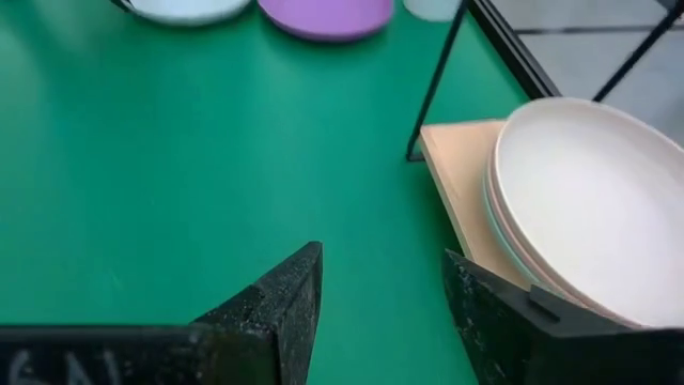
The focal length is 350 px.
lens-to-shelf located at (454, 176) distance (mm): 315
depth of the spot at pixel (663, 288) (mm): 243
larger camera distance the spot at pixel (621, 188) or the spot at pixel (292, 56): spot at pixel (292, 56)
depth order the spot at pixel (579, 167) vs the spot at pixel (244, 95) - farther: spot at pixel (244, 95)
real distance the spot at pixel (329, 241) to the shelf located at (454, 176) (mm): 128
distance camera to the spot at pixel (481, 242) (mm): 283
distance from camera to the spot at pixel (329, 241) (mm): 317
